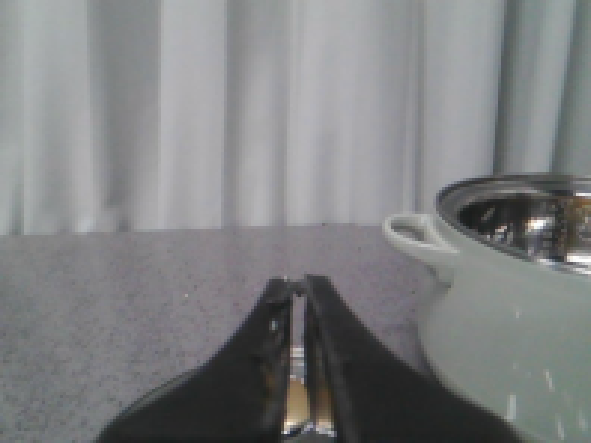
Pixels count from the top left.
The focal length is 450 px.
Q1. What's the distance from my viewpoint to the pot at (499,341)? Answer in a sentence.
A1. The camera is separated from the pot at (499,341) by 25.4cm.

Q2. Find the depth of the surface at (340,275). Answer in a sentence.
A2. The distance between the lens and the surface at (340,275) is 53.0cm.

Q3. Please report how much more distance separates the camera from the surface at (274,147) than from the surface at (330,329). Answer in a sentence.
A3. The range offset of the surface at (274,147) beyond the surface at (330,329) is 58.7cm.

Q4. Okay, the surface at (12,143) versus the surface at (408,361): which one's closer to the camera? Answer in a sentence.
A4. Out of the surface at (12,143) and the surface at (408,361), closest to the camera is the surface at (408,361).

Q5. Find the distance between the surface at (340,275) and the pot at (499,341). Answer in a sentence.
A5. The Euclidean distance from the surface at (340,275) to the pot at (499,341) measures 28.3cm.

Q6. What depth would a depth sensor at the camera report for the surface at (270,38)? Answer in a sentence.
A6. The surface at (270,38) lies at roughly 63.3cm from the camera.

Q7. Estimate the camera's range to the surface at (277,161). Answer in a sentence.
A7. Measured from the camera, the surface at (277,161) is 68.1cm away.

